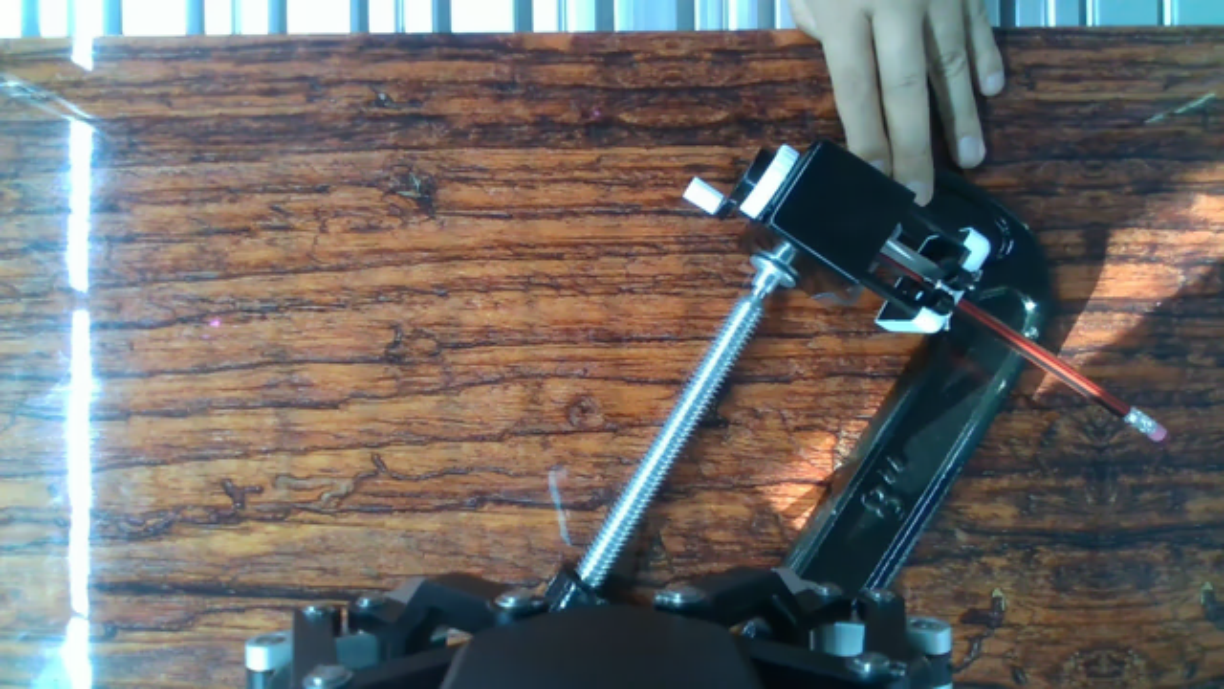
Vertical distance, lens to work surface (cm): 41.0
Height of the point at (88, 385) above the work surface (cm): 0.0
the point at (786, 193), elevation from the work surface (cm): 7.7
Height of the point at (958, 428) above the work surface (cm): 1.6
